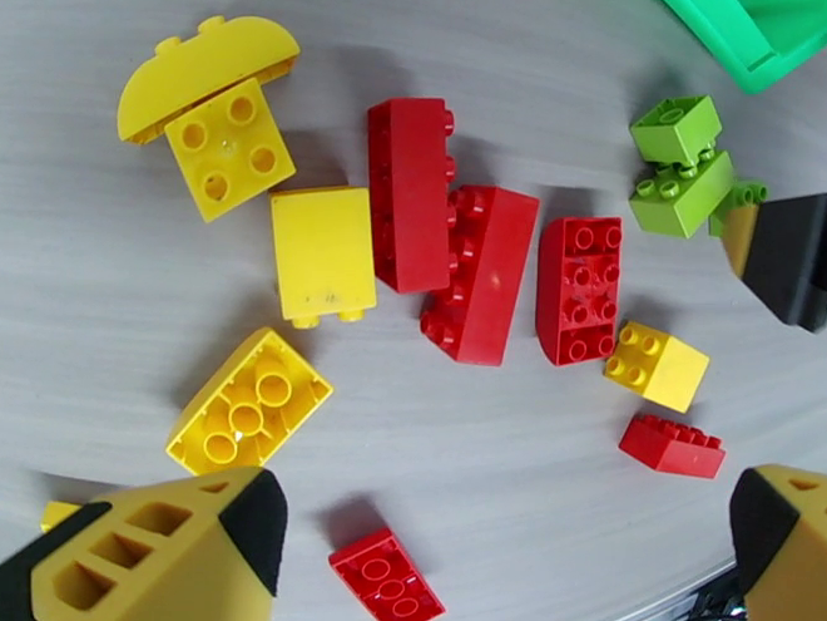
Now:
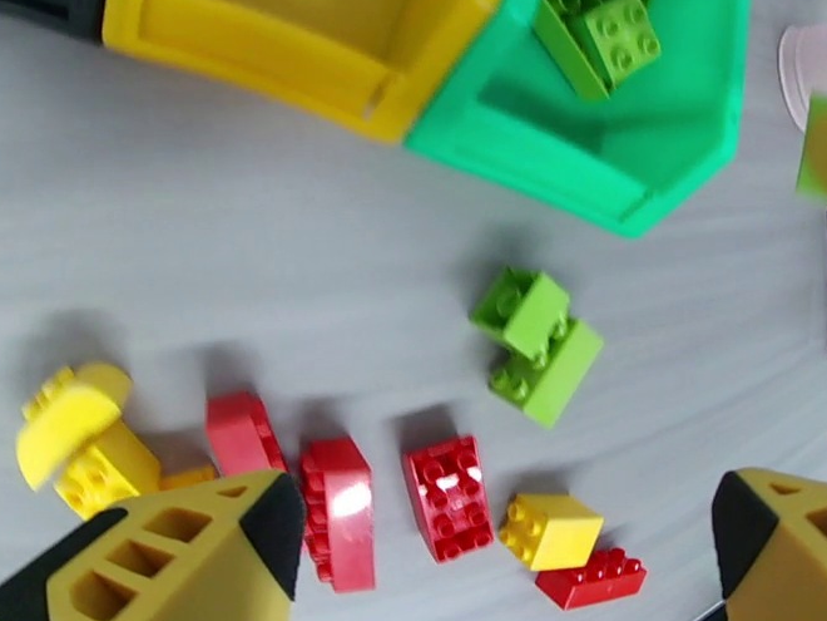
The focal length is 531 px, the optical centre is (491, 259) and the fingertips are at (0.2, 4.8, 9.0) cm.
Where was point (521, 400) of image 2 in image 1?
[671, 198]
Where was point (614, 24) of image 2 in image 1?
out of view
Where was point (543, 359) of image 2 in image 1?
[693, 170]
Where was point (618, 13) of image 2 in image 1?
out of view
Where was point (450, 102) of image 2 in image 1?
out of view
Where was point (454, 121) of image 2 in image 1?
out of view
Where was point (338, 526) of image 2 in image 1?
[490, 261]
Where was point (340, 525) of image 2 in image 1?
[492, 260]
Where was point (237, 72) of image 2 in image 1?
out of view
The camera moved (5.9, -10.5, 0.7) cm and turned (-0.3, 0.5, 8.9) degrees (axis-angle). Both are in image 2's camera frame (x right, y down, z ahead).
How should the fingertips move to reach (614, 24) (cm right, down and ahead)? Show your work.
Match in image 1: out of view, so can't triangulate
Depth by eye ~ 20.8 cm
Right of the camera ~ 5.4 cm
Down from the camera ~ -10.2 cm
From the fingertips = (right, down, depth) - fingertips = (5.4, -10.2, 20.8) - (0.2, 4.8, 9.0) = (5.2, -15.0, 11.8) cm
Between the fingers? no
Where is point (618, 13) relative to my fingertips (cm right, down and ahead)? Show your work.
Match in image 1: out of view, so can't triangulate
Depth by eye ~ 21.0 cm
Right of the camera ~ 5.6 cm
Down from the camera ~ -10.9 cm
From the fingertips = (right, down, depth) - fingertips = (5.6, -10.9, 21.0) - (0.2, 4.8, 9.0) = (5.4, -15.7, 12.0) cm
Between the fingers? no
